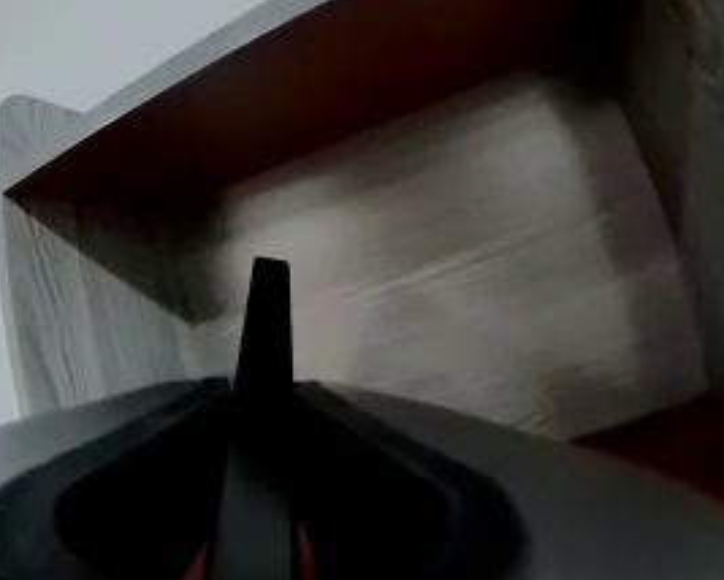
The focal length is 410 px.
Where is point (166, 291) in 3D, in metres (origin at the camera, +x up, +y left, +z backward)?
(-0.005, 0.133, -0.264)

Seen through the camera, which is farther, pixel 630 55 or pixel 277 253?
pixel 277 253

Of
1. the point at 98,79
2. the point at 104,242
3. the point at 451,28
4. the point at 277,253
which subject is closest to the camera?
the point at 451,28

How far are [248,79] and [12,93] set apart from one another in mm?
451

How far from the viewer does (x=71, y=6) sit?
0.993 ft

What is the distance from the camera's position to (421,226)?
0.241 metres

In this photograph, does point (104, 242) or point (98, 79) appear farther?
point (98, 79)

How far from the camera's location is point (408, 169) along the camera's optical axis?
239 mm

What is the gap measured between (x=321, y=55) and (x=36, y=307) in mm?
183

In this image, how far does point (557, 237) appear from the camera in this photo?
0.224 m

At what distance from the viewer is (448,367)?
24.4 cm

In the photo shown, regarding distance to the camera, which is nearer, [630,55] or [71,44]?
[630,55]

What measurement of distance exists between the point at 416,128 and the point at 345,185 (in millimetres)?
55

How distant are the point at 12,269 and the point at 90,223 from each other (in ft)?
0.204

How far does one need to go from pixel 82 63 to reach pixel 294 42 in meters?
0.336

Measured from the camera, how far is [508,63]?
0.669 ft

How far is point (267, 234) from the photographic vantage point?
0.871 feet

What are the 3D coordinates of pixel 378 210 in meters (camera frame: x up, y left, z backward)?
(0.047, -0.011, -0.246)

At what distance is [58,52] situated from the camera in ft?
1.021

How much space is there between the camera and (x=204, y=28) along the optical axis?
0.262 m

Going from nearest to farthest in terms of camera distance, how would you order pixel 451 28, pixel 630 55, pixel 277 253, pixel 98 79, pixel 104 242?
pixel 451 28, pixel 630 55, pixel 104 242, pixel 277 253, pixel 98 79

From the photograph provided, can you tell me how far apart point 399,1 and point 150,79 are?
9.6cm

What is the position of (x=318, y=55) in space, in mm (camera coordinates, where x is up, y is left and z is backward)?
(87, 13, -137)
